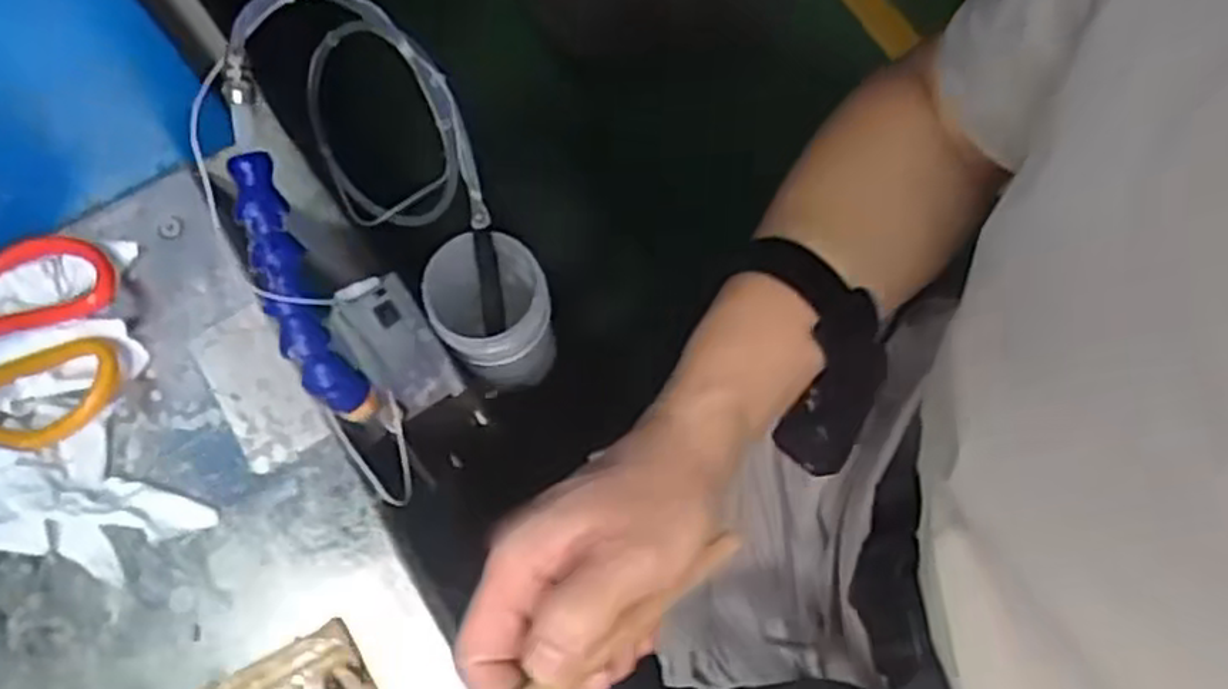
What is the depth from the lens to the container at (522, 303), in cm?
58.3
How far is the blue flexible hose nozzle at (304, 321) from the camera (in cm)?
44.8
